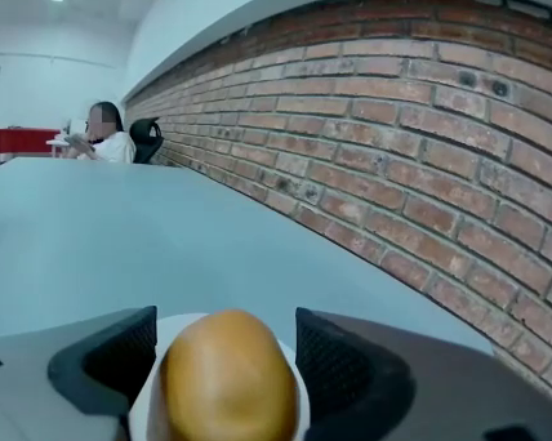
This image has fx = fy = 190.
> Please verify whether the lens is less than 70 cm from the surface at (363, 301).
Yes
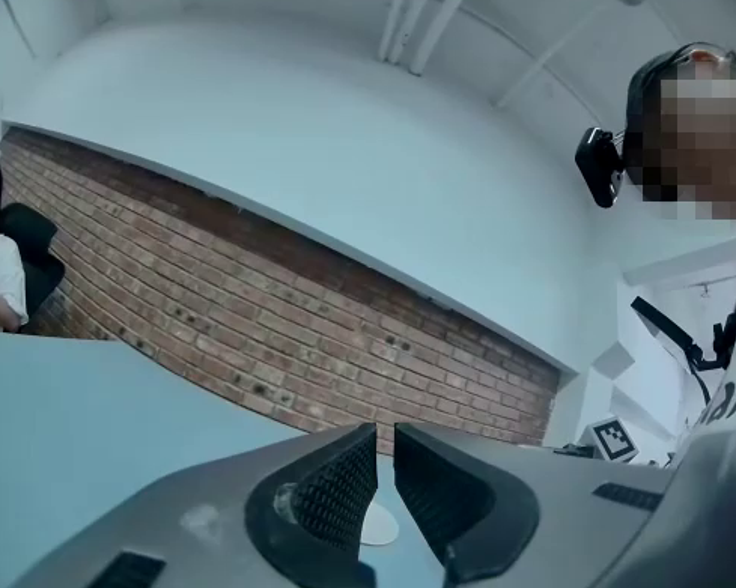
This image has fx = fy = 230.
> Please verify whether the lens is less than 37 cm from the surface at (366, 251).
No
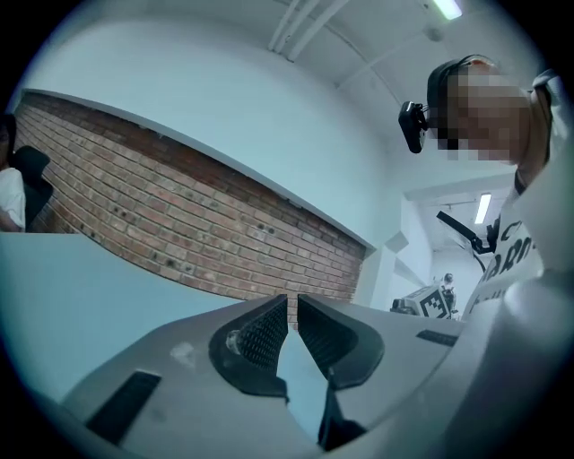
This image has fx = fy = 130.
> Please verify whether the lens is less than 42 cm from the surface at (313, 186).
No
